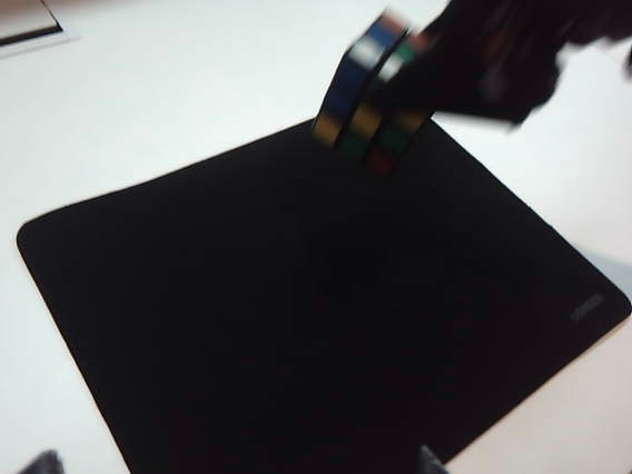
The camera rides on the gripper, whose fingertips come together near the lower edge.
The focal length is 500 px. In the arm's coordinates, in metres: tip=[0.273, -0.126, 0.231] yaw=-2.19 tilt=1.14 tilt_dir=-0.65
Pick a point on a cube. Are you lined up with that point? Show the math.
Cube: at (365, 99)
Going straight down, the gripper lands: below the picture
Error right in the picture ≈ 0.054 m
Error up in the picture ≈ 0.213 m
Picture right, in the arm's axes = (cos(yaw), sin(yaw)) = (cos(-2.19), sin(-2.19)) = (-0.580, -0.814)
Picture up, in the arm's axes = (-sin(yaw), cos(yaw)) = (0.814, -0.580)
Move = error right * picture right + error up * picture up = 0.054 * (-0.580, -0.814) + 0.213 * (0.814, -0.580) = (0.142, -0.167) m
New position = tip + move = (0.273, -0.126) + (0.142, -0.167) = (0.415, -0.293) m
Length of the move = sqrt(0.142^2 + (-0.167)^2) = 0.219 m
Lined up (within 0.02 m)? 0.219 >= 0.02, so no
